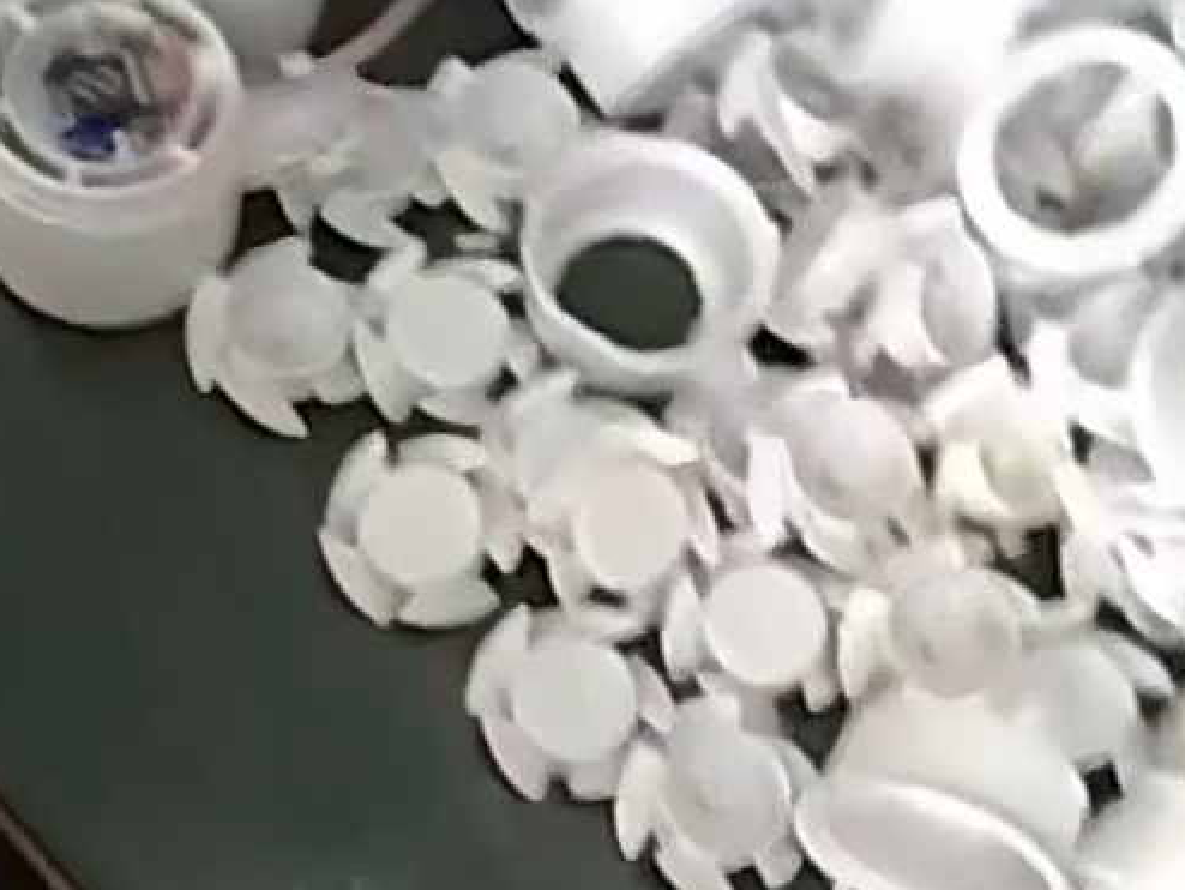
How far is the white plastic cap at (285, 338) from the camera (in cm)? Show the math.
Opposite edges: (286, 236), (287, 438)
Actual size ≈ 4.4 cm
Apparent size = √((287 - 286)² + (438 - 236)²) = 202 px
Focal length ≈ 1860 px
Distance = focal length · actual size / apparent size = 1860 · 4.4 / 202 = 40.5 cm
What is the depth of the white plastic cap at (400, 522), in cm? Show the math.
Opposite edges: (423, 436), (421, 631)
Actual size ≈ 4.1 cm
Apparent size = √((423 - 421)² + (631 - 436)²) = 195 px
Distance = focal length · actual size / apparent size = 1860 · 4.1 / 195 = 39.1 cm
